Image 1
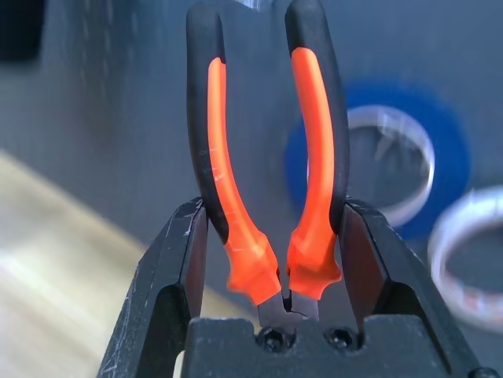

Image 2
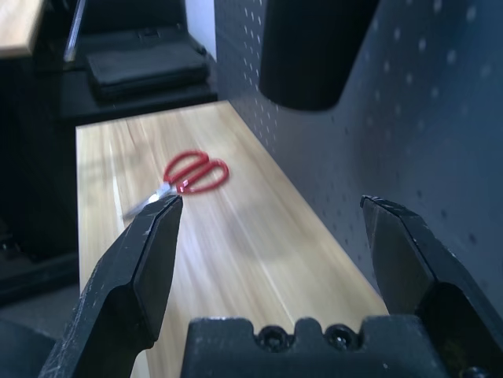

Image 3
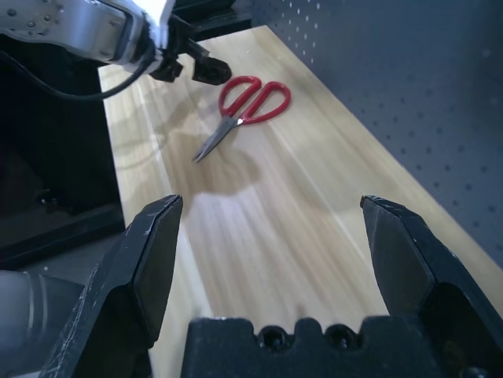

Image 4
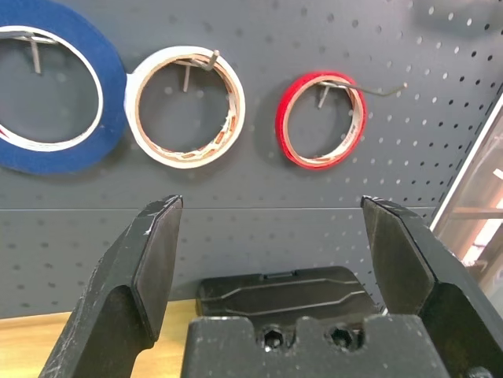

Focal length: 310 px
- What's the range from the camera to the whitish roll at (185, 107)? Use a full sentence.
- Relative to the camera, the whitish roll at (185, 107) sits at a depth of 25.2 cm.
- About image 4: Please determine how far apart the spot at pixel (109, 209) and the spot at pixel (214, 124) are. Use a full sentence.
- The direct distance between the spot at pixel (109, 209) and the spot at pixel (214, 124) works out to 11.9 cm.
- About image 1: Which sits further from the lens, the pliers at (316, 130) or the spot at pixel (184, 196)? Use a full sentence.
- Checking the spot at pixel (184, 196) against the pliers at (316, 130), the farther from the camera turns out to be the spot at pixel (184, 196).
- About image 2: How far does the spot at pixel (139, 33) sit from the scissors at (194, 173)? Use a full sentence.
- The actual distance between the scissors at (194, 173) and the spot at pixel (139, 33) is close to 96.4 cm.
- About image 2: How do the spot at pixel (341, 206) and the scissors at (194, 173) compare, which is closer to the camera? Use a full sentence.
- For the spot at pixel (341, 206) versus the scissors at (194, 173), closer to the camera is the spot at pixel (341, 206).
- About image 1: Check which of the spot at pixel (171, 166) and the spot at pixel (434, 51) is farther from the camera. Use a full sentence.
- In terms of distance to the camera, between the spot at pixel (171, 166) and the spot at pixel (434, 51) the larger belongs to the spot at pixel (171, 166).
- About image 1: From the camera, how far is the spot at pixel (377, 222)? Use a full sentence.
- The camera is separated from the spot at pixel (377, 222) by 10.7 cm.
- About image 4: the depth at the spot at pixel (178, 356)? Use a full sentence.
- The distance between the lens and the spot at pixel (178, 356) is 28.9 cm.
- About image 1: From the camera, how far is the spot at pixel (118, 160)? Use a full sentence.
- Seen from the camera, the spot at pixel (118, 160) lies at a depth of 31.9 cm.
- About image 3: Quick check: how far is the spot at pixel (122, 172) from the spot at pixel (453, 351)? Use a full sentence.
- The actual distance between the spot at pixel (122, 172) and the spot at pixel (453, 351) is close to 33.1 cm.
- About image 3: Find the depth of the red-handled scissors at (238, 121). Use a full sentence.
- The red-handled scissors at (238, 121) appear at a camera distance of 38.5 cm.
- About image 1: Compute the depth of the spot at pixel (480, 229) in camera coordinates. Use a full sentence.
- The camera depth at the spot at pixel (480, 229) is 20.6 cm.
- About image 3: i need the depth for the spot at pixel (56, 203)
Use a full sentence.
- The range from the camera to the spot at pixel (56, 203) is 100.1 cm.
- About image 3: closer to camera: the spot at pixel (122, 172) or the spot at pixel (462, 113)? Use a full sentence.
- When the spot at pixel (122, 172) and the spot at pixel (462, 113) are compared by distance to the camera, the closer is the spot at pixel (462, 113).
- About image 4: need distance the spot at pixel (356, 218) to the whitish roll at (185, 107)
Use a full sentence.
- The distance separating the spot at pixel (356, 218) and the whitish roll at (185, 107) is roughly 23.7 cm.
